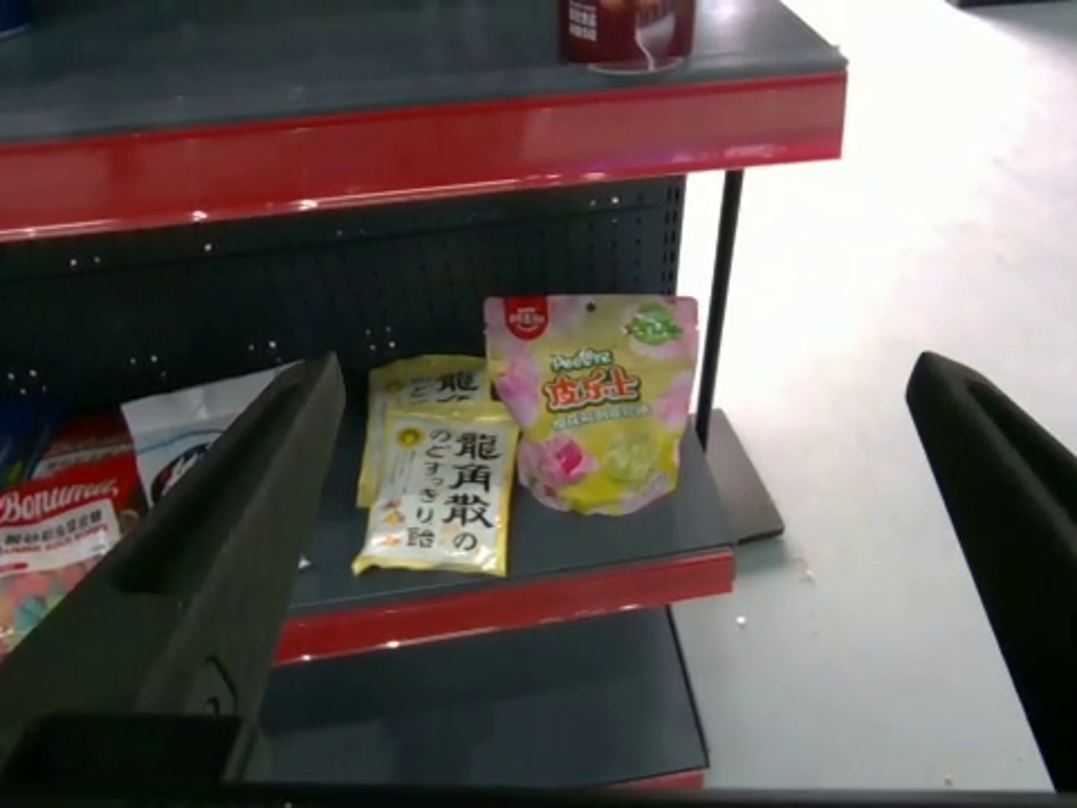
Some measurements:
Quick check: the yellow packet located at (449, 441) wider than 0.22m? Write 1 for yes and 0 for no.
0

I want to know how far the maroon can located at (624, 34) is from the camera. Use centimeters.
About 33.2cm.

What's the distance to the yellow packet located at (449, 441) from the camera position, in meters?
That's 0.732m.

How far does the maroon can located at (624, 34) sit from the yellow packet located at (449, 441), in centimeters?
That's roughly 47.0cm.

